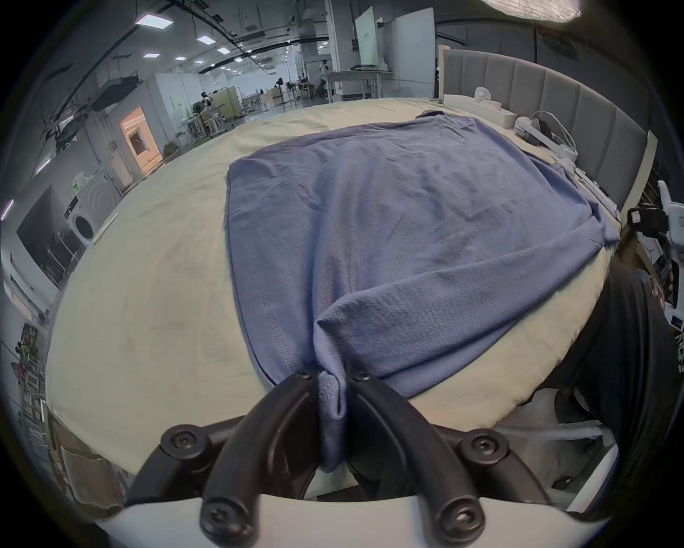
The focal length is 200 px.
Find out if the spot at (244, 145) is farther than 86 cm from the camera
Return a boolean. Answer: False
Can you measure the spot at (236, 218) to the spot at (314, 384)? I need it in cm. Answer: 18.8
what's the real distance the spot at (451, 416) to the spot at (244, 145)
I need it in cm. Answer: 59.0
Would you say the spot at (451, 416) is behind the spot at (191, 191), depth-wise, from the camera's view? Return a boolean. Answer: False
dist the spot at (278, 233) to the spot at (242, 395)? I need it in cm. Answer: 12.9
